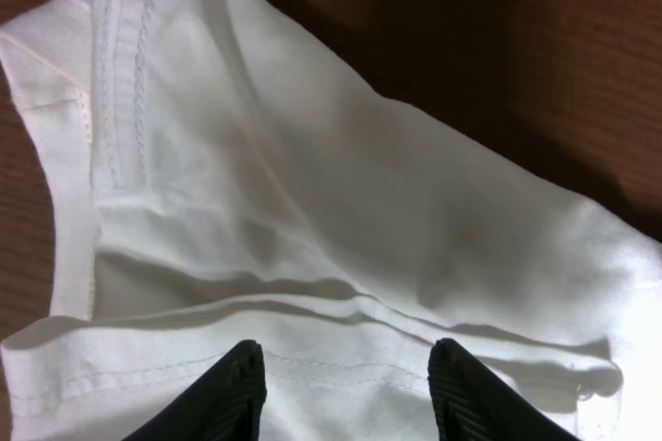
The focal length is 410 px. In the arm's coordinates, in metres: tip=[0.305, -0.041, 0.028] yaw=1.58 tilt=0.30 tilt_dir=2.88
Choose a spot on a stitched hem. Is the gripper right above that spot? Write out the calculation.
Stitched hem: at (321, 359)
Spot straight below the gripper: (336, 305)
Offset right in the picture ≈ -0.005 m
Offset up in the picture ≈ -0.018 m
Picture right, in the arm's axes = (cos(yaw), sin(yaw)) = (cos(1.58), sin(1.58)) = (-0.009, 1.000)
Picture up, in the arm's axes = (-sin(yaw), cos(yaw)) = (-1.000, -0.009)
Move = offset right × picture right + offset up × picture up = -0.005 × (-0.009, 1.000) + (-0.018) × (-1.000, -0.009) = (0.018, -0.005) m
Goal = tip + move = (0.305, -0.041) + (0.018, -0.005) = (0.323, -0.046) m
Length of the move = √(0.018² + (-0.005)²) = 0.019 m
Lined up (within 0.02 m)? 0.019 < 0.02, so yes
